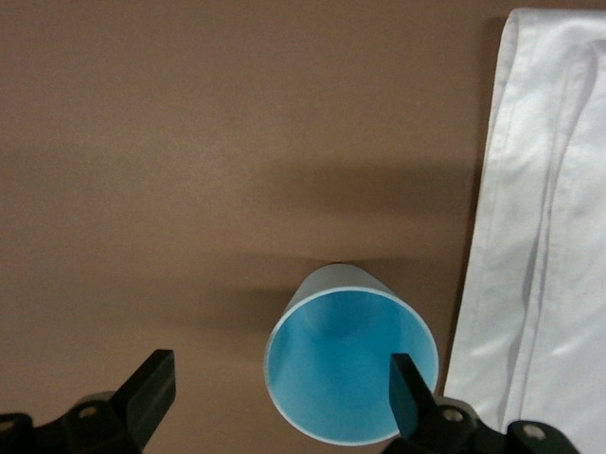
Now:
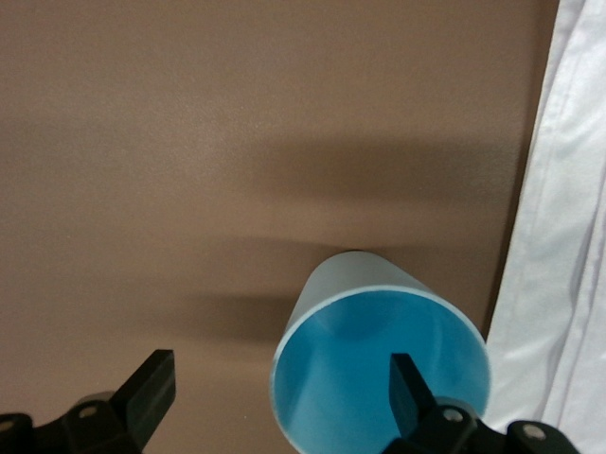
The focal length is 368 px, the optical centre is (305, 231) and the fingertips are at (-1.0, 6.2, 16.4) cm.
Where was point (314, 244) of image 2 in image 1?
[305, 257]
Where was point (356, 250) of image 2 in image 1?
[340, 262]
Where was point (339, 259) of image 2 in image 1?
[325, 270]
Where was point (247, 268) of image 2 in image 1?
[247, 277]
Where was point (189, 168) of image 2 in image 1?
[200, 196]
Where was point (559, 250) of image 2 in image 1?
[511, 260]
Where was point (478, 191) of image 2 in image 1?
[441, 212]
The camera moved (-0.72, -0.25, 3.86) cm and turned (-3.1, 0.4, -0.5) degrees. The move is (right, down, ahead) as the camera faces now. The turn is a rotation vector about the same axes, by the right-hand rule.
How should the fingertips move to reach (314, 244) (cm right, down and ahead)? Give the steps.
Match in image 1: (305, 257)
Lens distortion: small
With the camera's turn undone = (305, 257) rotated by (3.1, -0.4, 0.5) degrees = (302, 237)
Parallax in x = 302 - 314 = -12 px
Pixels from centre = 302 - 305 = -3 px
Depth = (focal length × move right - pixels from centre × move ahead) / parallax = (368 × (-0.72) - (-3) × 3.86) / (-12) = (-264.96 - (-11.58)) / (-12) = -253.38 / (-12) = 21.1 cm
Right of the camera = (x - centre x) × depth / focal length = (314 - 305) × 21.1 / 368 = 0.5 cm
Down from the camera = (y - centre y) × depth / focal length = (244 - 231) × 21.1 / 368 = 0.7 cm
Offset = (right, down, depth) - fingertips = (0.5, 0.7, 21.1) - (-1.0, 6.2, 16.4) = (1.5, -5.5, 4.7) cm
Between the fingers? no
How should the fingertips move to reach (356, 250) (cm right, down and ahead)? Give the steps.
Match in image 1: (340, 262)
Lens distortion: small
With the camera's turn undone = (340, 262) rotated by (3.1, -0.4, 0.5) degrees = (337, 242)
Parallax in x = 337 - 356 = -19 px
Pixels from centre = 337 - 305 = 32 px
Depth = (focal length × move right - pixels from centre × move ahead) / parallax = (368 × (-0.72) - 32 × 3.86) / (-19) = (-264.96 - 123.52) / (-19) = -388.48 / (-19) = 20.4 cm
Right of the camera = (x - centre x) × depth / focal length = (356 - 305) × 20.4 / 368 = 2.8 cm
Down from the camera = (y - centre y) × depth / focal length = (250 - 231) × 20.4 / 368 = 1.1 cm
Offset = (right, down, depth) - fingertips = (2.8, 1.1, 20.4) - (-1.0, 6.2, 16.4) = (3.8, -5.1, 4.0) cm
Between the fingers? no
